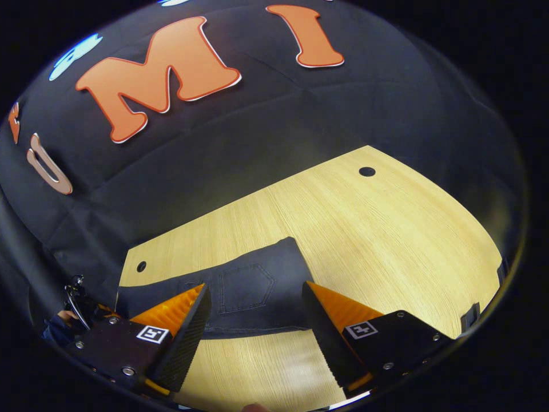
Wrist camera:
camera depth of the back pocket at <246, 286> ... 0.34 m
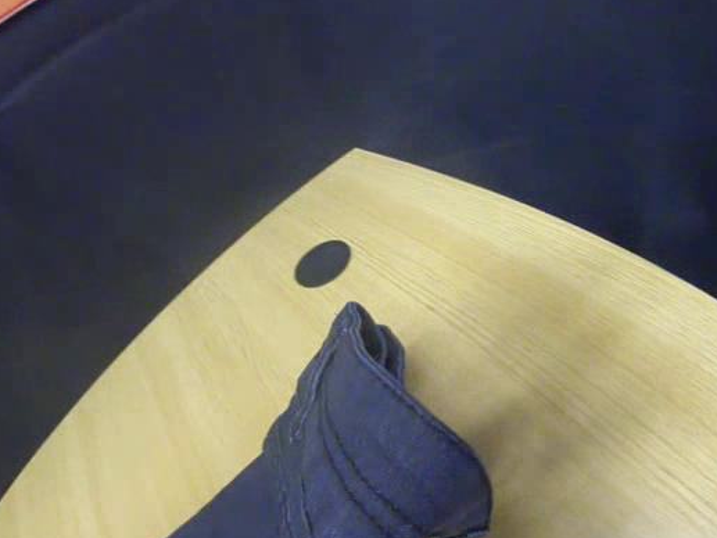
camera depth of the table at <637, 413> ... 0.18 m
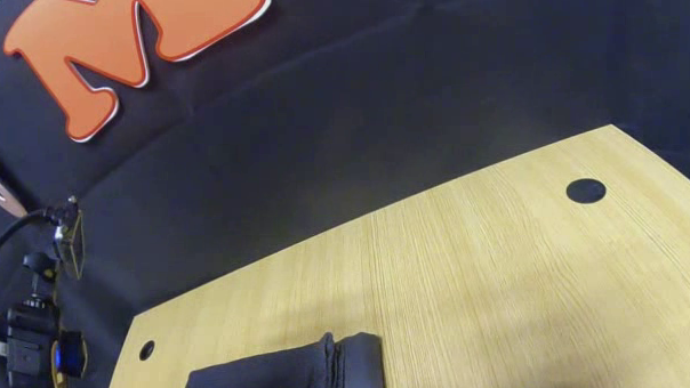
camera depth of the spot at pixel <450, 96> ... 0.47 m
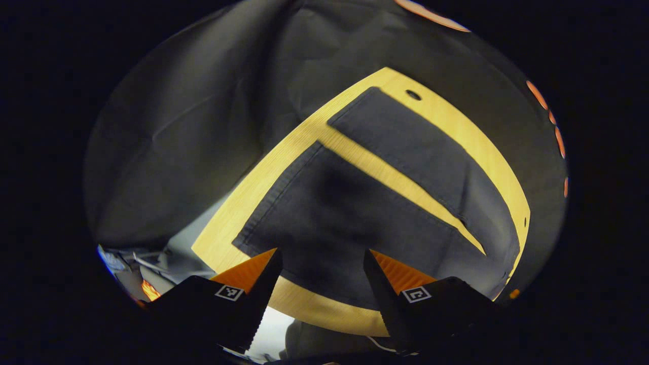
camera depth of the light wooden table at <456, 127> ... 0.31 m
